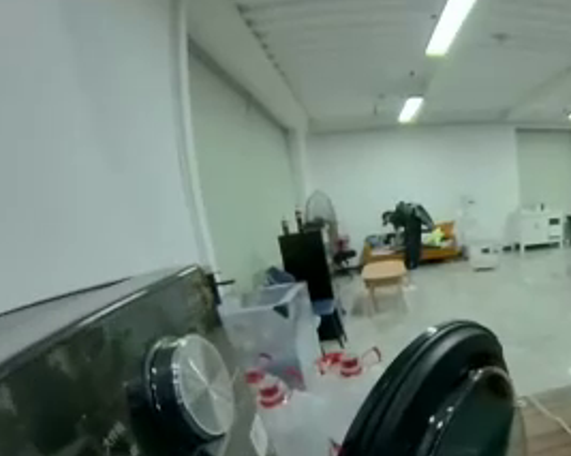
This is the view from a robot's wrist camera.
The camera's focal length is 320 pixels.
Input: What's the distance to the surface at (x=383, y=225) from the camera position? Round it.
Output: 5.4 meters
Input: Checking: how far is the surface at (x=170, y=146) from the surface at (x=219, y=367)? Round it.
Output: 1.8 meters
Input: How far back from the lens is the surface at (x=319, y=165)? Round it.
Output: 5.8 meters
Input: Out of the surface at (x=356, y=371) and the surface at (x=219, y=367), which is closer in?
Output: the surface at (x=219, y=367)
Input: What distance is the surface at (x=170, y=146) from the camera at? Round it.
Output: 1.9 meters
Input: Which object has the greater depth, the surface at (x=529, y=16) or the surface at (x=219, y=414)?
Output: the surface at (x=529, y=16)
